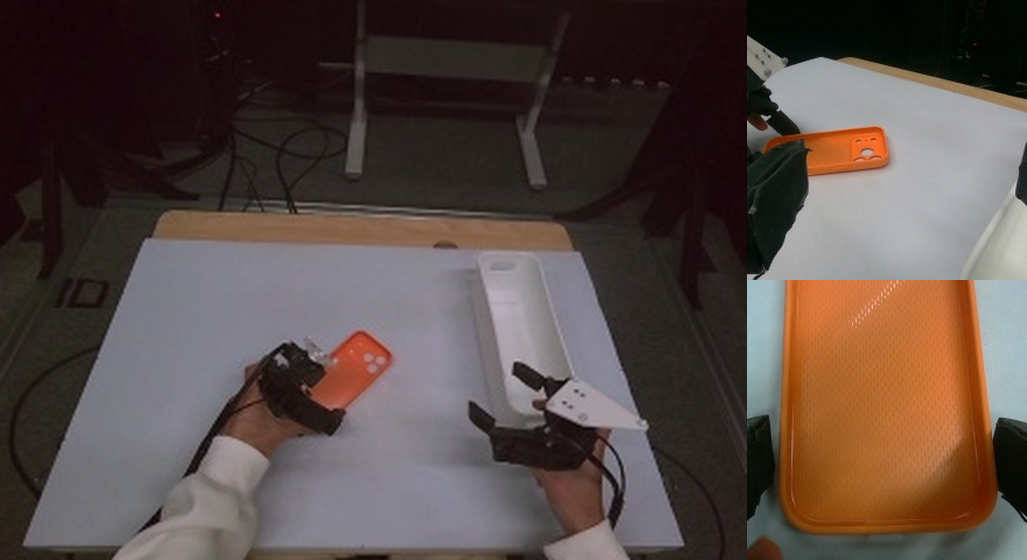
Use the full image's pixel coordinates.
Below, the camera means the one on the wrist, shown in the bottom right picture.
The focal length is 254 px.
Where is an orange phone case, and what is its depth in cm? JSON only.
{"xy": [888, 414], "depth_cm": 9.3}
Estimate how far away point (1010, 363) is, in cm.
10.6
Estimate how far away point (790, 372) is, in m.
0.09
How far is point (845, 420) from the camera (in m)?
0.09
